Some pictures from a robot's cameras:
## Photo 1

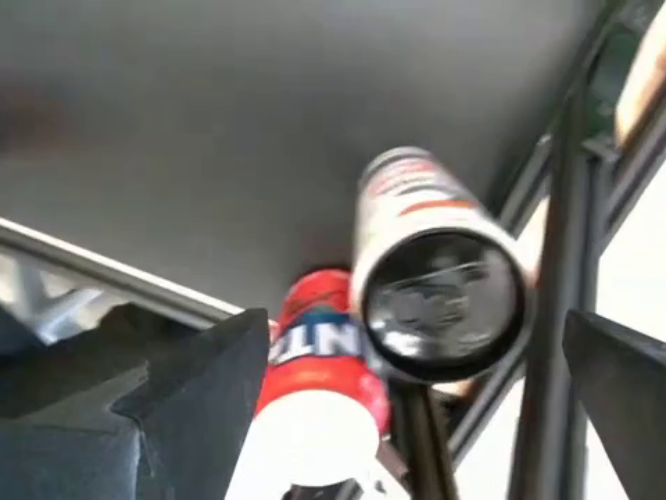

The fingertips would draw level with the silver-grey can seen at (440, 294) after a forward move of 72 millimetres.
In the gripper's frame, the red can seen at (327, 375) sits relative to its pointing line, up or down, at 64 millimetres down.
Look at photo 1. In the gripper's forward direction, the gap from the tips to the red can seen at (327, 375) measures 69 millimetres.
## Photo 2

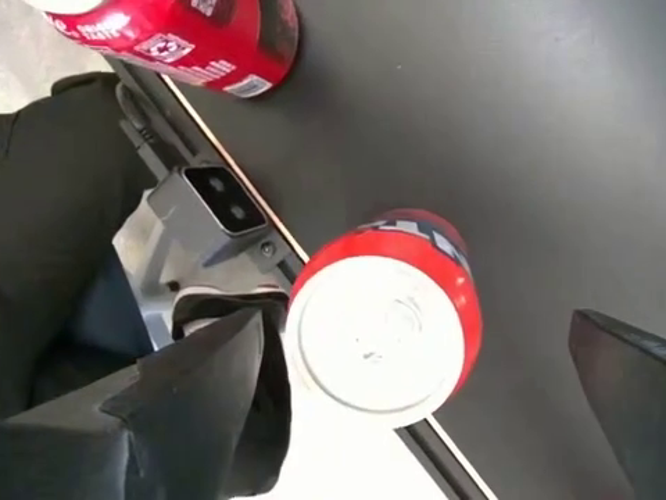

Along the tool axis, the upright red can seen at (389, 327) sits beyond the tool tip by 15 millimetres.
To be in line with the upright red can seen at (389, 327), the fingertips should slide 7 millimetres left.
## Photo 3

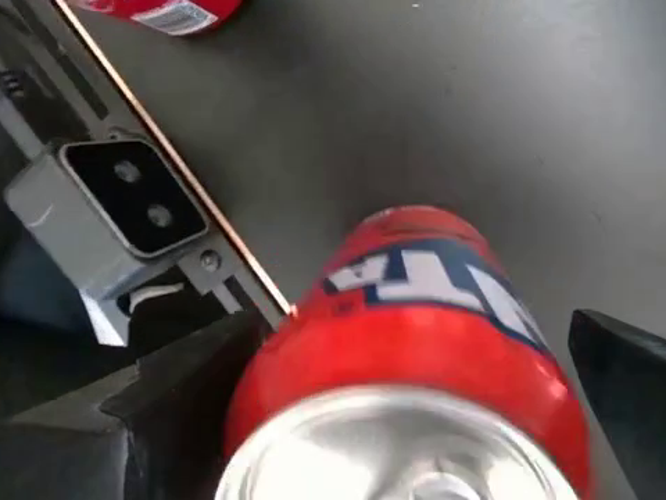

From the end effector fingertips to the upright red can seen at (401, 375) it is 56 millimetres.
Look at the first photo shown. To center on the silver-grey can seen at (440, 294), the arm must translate right.
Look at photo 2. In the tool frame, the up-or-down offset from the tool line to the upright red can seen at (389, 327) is 9 millimetres down.
